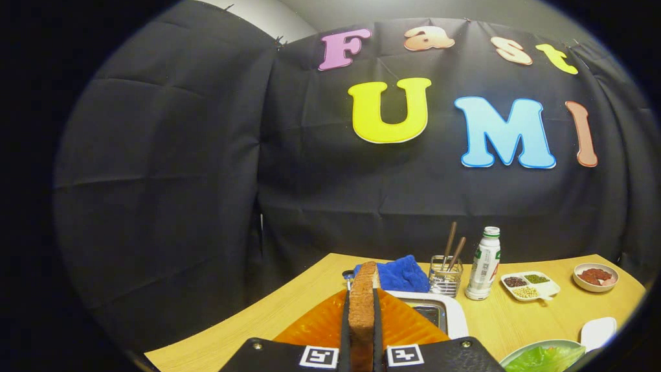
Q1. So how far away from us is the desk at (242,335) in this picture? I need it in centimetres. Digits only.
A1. 27.3

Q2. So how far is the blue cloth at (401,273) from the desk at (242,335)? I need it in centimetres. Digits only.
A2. 37.5

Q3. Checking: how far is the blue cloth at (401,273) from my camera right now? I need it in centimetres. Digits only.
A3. 42.1

